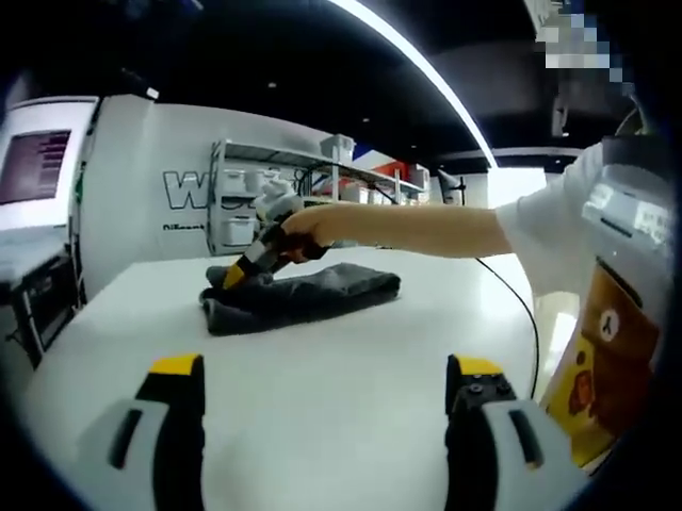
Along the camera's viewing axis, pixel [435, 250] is thirty-two centimetres out.
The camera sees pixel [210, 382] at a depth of sixteen centimetres.
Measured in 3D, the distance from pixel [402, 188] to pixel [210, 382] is five hundred six centimetres.
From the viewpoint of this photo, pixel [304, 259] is thirty-eight centimetres away.
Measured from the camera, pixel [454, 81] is two hundred twenty-seven centimetres away.
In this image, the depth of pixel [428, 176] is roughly five hundred thirty-eight centimetres.
